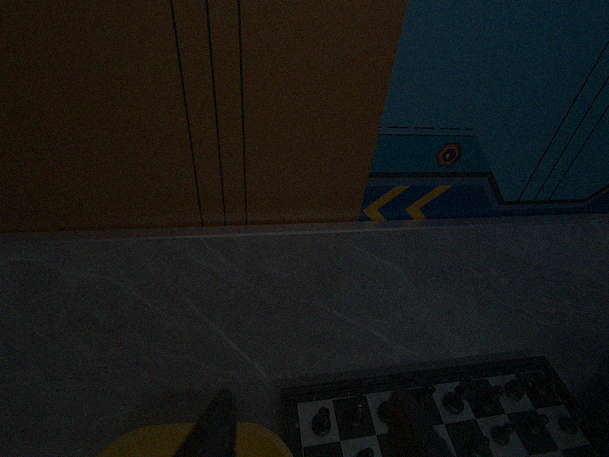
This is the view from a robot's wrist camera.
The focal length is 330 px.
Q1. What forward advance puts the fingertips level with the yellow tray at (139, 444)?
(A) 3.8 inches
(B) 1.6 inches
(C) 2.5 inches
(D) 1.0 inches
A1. A

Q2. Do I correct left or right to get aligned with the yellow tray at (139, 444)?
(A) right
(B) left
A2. B

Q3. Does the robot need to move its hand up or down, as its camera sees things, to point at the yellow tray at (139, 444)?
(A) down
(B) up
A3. A

